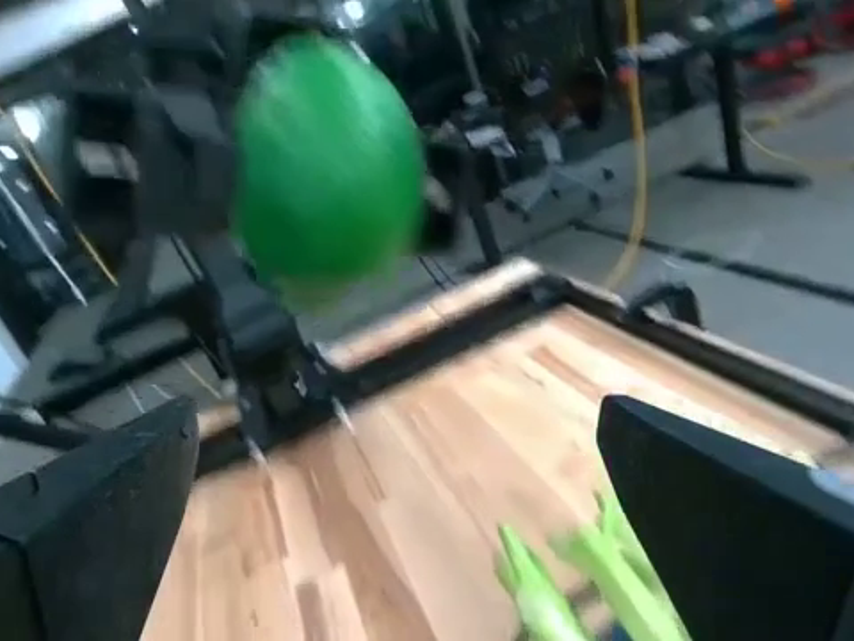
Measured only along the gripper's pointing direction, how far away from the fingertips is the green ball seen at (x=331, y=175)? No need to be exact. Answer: 8 cm
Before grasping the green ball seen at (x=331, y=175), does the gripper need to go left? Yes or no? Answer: yes
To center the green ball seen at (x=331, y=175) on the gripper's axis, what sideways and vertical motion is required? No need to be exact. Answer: 2 cm left / 4 cm up
